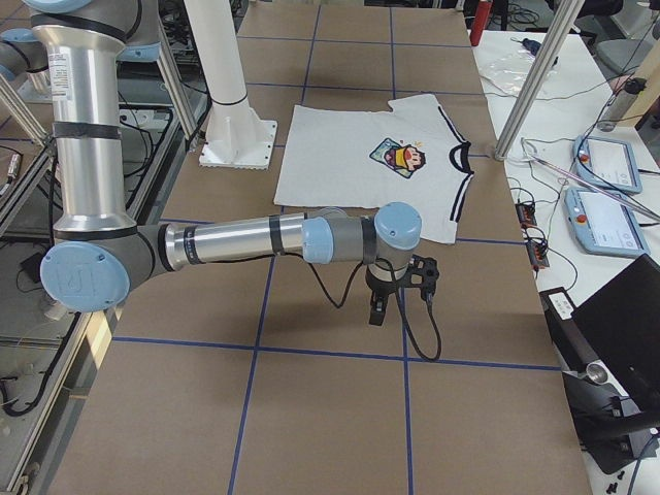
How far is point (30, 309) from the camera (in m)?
1.867
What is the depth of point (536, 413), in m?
0.931
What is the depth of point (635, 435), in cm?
95.0
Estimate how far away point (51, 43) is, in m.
0.528
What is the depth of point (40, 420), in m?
1.594
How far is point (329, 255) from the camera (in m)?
0.613
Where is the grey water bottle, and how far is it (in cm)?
(625, 95), 161.5 cm
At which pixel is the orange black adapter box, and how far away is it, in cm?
(525, 211), 138.3 cm
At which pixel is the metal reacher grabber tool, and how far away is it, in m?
(529, 151), 1.620 m
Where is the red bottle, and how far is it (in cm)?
(481, 17), 199.6 cm
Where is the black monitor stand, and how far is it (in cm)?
(611, 428), 89.7 cm
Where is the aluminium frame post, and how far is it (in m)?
(560, 21), 1.025 m
